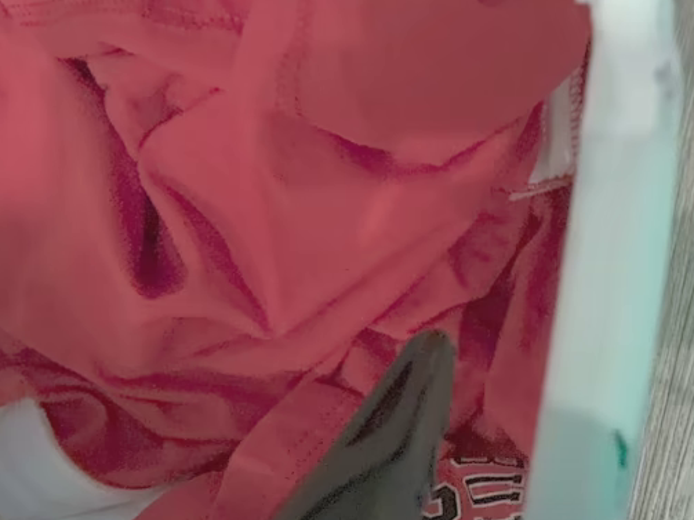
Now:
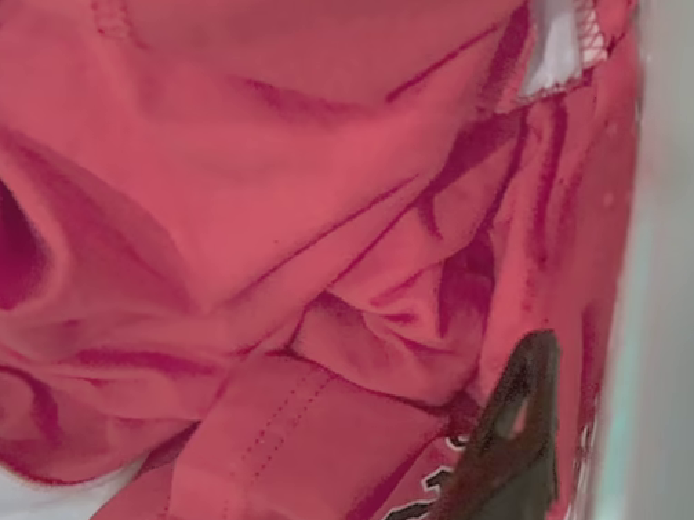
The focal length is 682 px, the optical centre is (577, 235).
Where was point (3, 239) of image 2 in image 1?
moved
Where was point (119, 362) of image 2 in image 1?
moved
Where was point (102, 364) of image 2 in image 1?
moved
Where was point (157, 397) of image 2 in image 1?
moved
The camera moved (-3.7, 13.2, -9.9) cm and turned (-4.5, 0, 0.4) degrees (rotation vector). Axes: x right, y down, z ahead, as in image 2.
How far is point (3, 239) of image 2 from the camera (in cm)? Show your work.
Match in image 1: it moved, so can't triangulate
Depth ≈ 14.6 cm
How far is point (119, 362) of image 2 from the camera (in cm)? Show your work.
Match in image 1: it moved, so can't triangulate
Depth ≈ 15.7 cm
